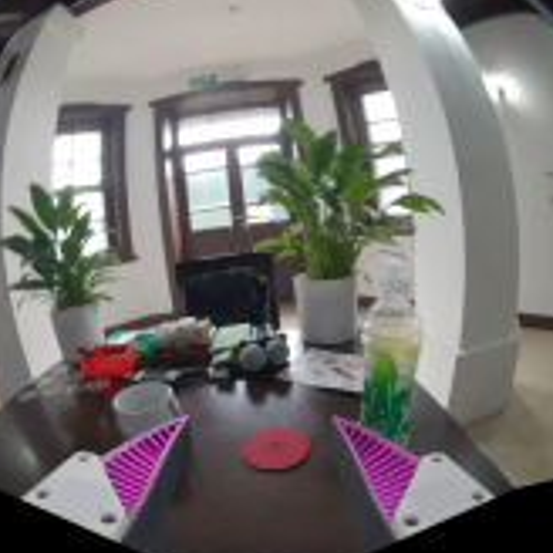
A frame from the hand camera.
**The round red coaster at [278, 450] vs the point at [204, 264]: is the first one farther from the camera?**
No.

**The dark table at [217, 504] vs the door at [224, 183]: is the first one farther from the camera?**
No.

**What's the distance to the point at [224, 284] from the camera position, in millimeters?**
1229 millimeters, roughly.

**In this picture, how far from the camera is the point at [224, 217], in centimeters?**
Maybe 371.8 centimeters.

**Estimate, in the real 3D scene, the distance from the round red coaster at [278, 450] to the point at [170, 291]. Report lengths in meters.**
Around 3.444 meters, point to point.

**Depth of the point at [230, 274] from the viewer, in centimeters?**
That's 122.8 centimeters.

